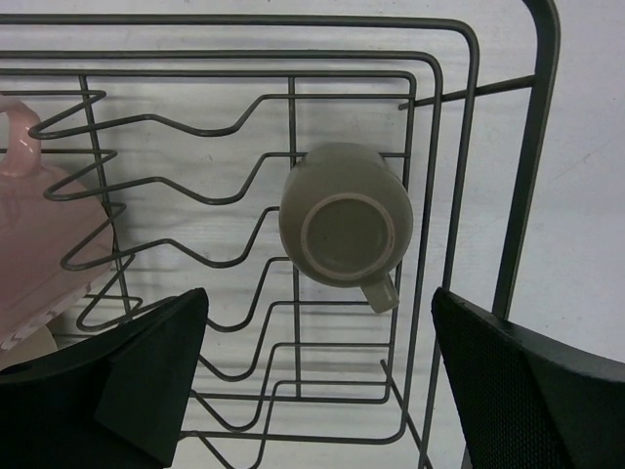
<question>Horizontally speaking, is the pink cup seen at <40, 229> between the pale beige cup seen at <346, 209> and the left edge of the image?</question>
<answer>yes</answer>
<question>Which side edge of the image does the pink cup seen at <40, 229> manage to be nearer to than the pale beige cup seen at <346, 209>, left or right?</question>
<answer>left</answer>
